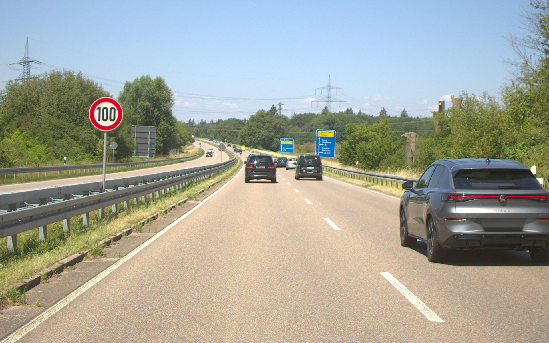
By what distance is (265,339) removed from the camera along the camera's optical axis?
26.9ft

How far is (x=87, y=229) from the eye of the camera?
17.9 metres

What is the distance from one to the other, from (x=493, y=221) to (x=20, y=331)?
6579 mm

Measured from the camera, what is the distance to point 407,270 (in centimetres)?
1331

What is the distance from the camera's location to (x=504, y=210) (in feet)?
41.9

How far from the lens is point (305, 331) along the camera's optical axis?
28.1ft

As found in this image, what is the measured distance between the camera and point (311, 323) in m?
8.98

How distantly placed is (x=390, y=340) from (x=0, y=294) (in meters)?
4.16

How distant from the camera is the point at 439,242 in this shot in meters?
14.6

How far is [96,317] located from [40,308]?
84 centimetres

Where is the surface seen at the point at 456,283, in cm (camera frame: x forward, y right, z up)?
(1204, 226, -141)

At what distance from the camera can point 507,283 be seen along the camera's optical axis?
11950 millimetres

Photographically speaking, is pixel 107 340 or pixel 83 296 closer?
pixel 107 340

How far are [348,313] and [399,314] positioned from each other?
51cm

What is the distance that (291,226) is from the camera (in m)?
21.7

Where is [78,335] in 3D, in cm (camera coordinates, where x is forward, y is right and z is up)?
(831, -165, -141)

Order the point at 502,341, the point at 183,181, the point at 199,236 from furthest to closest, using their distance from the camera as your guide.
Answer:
1. the point at 183,181
2. the point at 199,236
3. the point at 502,341

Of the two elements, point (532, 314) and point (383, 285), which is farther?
point (383, 285)

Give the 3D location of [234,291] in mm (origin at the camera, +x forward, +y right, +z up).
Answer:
(11194, -435, -1404)

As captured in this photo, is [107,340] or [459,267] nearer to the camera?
[107,340]

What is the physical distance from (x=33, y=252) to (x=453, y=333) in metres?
7.35

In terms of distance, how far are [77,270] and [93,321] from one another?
13.2 ft

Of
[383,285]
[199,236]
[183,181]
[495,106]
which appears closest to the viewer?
[383,285]
